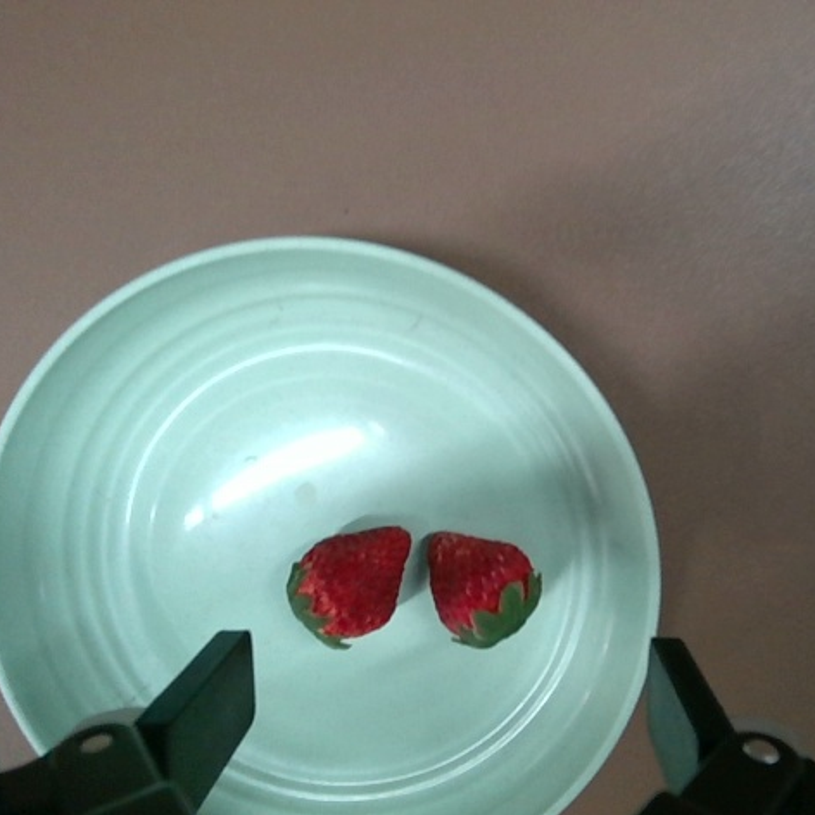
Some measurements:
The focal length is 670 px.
Check: the plate at (40, 518) lies to the left of the end effector? True or false?
true

Distance the end effector must still advance to come level with the plate at (40, 518)?
4.0 centimeters

What's the vertical misalignment between the gripper heading and the plate at (40, 518), seen in the wrist cam?
up 2.9 centimeters

